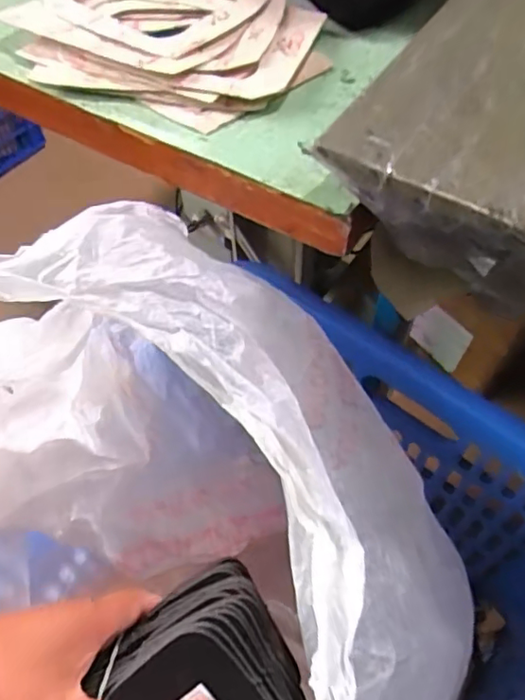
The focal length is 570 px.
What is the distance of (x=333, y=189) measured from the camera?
357mm

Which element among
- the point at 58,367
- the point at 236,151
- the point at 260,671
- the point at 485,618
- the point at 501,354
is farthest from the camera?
the point at 501,354

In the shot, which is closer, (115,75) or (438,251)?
(438,251)

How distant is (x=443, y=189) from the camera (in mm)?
293

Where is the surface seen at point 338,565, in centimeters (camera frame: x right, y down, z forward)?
(4.2, 12.0, 32.1)

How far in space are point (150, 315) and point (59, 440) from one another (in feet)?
0.34

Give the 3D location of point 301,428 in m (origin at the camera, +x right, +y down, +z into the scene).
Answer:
(0.023, 0.046, 0.339)

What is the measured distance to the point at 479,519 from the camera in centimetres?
52.2

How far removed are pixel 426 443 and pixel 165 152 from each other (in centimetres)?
32.0

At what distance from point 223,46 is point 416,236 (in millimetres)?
218

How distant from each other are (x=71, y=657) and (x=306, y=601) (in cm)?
13.1

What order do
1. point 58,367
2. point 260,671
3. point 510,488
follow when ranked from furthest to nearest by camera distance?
point 510,488 > point 58,367 > point 260,671

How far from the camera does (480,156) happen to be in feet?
1.00

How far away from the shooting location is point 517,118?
32.6cm

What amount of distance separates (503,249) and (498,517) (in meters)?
0.30

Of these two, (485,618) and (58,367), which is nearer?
(58,367)

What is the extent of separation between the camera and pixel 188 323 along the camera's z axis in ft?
1.13

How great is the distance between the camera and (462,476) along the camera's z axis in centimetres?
49.6

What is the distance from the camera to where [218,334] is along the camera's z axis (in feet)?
1.14

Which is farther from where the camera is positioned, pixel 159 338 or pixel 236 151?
pixel 236 151

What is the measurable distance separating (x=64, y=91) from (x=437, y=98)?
26.2 centimetres

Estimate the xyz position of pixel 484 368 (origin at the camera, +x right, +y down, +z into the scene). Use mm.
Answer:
(320, 27, 821)

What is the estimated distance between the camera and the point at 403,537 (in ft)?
1.32
